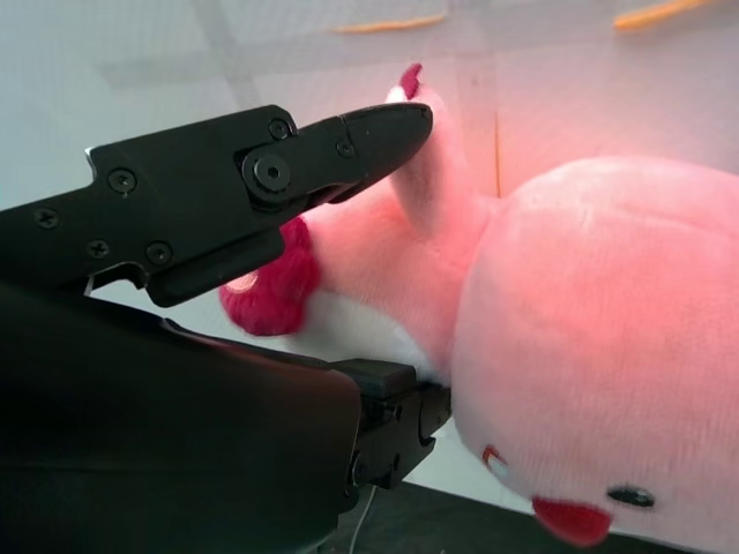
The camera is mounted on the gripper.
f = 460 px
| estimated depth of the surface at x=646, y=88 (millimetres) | 127 |
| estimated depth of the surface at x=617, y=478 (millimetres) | 99 |
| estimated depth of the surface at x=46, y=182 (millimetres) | 251 |
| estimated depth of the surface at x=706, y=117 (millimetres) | 127 |
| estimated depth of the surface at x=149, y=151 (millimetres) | 73 |
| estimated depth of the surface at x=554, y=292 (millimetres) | 107 |
